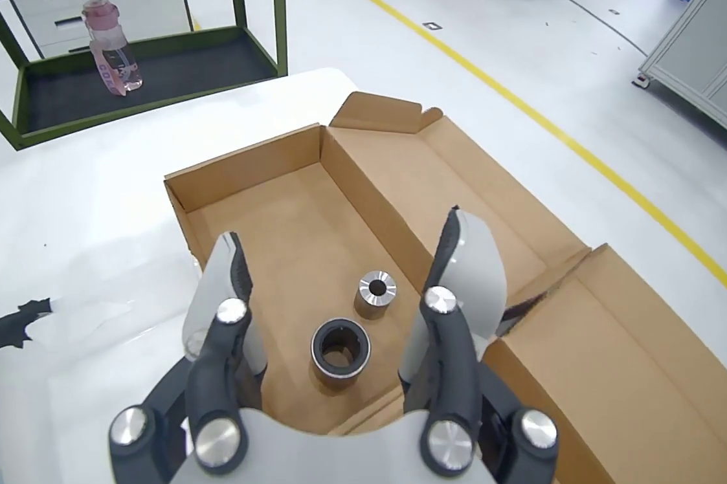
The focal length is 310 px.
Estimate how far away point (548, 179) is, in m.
1.373
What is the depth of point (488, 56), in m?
1.968
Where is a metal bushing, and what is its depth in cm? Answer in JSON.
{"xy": [340, 346], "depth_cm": 29.7}
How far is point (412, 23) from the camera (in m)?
2.139
